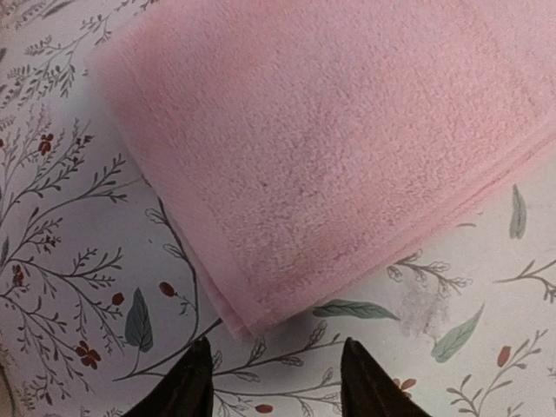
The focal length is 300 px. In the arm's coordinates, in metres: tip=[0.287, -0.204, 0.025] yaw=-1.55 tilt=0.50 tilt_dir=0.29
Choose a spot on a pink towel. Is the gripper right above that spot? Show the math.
Pink towel: pixel (309, 135)
Going straight down, the gripper lands at: (284, 331)
Error right in the image ≈ 0.011 m
Error up in the image ≈ 0.080 m
Image right, in the arm's axes = (cos(yaw), sin(yaw)) = (cos(-1.55), sin(-1.55)) = (0.021, -1.000)
Image up, in the arm's axes = (-sin(yaw), cos(yaw)) = (1.000, 0.021)
Move = error right × image right + error up × image up = 0.011 × (0.021, -1.000) + 0.080 × (1.000, 0.021) = (0.080, -0.009) m
Target = tip + move = (0.287, -0.204) + (0.080, -0.009) = (0.367, -0.213) m
Distance to move = √(0.080² + (-0.009)²) = 0.081 m
Lined up (within 0.02 m)? 0.081 ≥ 0.02, so no
